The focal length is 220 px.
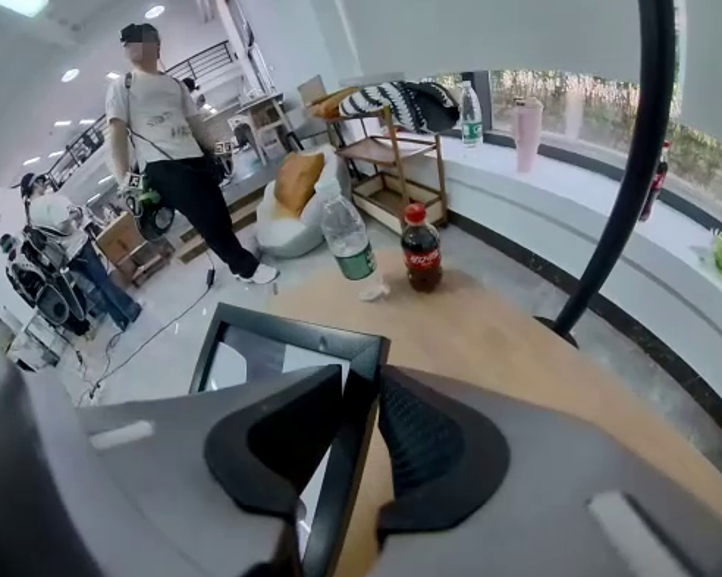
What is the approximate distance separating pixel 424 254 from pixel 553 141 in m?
0.974

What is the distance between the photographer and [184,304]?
1493mm

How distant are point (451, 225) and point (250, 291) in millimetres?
1292

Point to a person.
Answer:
(166, 143)

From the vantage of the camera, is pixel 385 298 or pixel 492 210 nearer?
pixel 385 298

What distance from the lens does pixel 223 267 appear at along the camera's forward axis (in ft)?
5.356

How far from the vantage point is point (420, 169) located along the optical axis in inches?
43.68

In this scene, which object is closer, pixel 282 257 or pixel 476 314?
pixel 476 314

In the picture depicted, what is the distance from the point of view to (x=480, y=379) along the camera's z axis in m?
0.279

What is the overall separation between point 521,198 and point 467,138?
354mm

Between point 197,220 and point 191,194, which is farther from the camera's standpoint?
point 197,220

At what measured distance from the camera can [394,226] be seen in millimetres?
1174

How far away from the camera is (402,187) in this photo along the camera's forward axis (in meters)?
0.891

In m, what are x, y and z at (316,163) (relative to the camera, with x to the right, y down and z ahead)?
(-0.274, -0.746, 1.195)

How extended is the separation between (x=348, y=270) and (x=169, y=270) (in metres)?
2.672

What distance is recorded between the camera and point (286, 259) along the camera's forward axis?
143.4 centimetres

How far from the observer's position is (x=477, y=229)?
3.312 ft

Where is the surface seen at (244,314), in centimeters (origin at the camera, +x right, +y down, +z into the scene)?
(-8.5, 2.0, 15.2)
